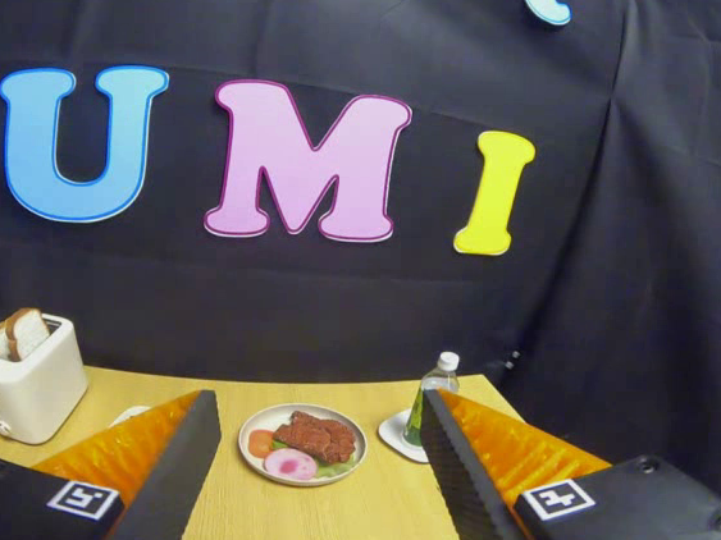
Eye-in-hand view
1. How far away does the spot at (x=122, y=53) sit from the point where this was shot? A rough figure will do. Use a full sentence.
The camera is separated from the spot at (x=122, y=53) by 521 mm.
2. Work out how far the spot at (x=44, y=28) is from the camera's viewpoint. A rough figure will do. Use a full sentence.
By my estimate, the spot at (x=44, y=28) is 445 mm from the camera.
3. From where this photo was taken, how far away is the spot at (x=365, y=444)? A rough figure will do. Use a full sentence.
From where the picture was taken, the spot at (x=365, y=444) is about 619 mm away.
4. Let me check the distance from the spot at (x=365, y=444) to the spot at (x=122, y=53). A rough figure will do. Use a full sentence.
The estimated distance from the spot at (x=122, y=53) to the spot at (x=365, y=444) is 836 mm.
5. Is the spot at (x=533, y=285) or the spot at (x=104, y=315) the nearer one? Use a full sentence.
Comparing the spot at (x=533, y=285) and the spot at (x=104, y=315), the smaller distance from the camera belongs to the spot at (x=104, y=315).
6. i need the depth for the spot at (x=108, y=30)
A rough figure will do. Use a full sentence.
The spot at (x=108, y=30) has a depth from the camera of 493 mm.
